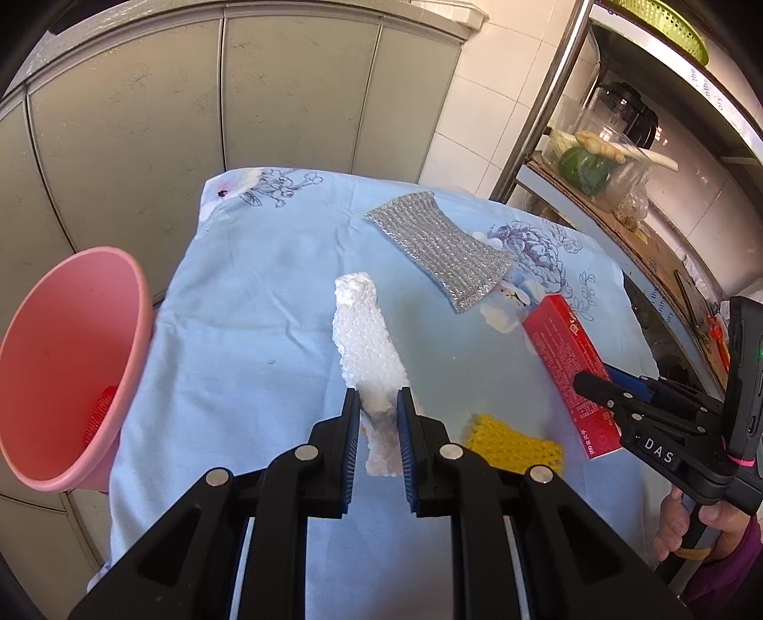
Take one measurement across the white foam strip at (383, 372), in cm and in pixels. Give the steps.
Actual span ~ 2.8 cm
Edge pixels: (345, 382), (404, 367)
Span in pixels = sqrt((404 - 345)**2 + (382 - 367)**2) = 61 px
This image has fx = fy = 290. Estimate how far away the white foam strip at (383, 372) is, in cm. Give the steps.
Depth = focal length * actual span / span in pixels = 290 * 2.8 / 61 = 13.3 cm
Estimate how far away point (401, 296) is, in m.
0.227
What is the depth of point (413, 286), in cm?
23.6
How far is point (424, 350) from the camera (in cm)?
20.4
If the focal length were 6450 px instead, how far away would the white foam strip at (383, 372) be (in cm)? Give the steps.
Depth = focal length * actual span / span in pixels = 6450 * 2.8 / 61 = 296.1 cm
